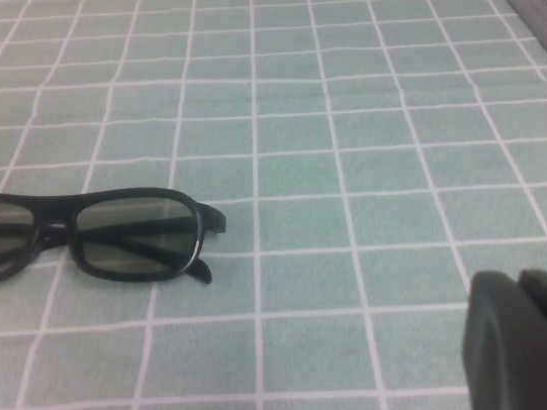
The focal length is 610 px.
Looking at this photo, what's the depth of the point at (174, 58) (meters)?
0.48 meters.
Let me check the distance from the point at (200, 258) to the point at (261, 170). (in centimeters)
8 centimeters.
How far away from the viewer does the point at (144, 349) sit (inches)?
11 inches.
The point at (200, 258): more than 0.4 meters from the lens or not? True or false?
False.
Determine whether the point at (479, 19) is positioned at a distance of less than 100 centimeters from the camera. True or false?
True.
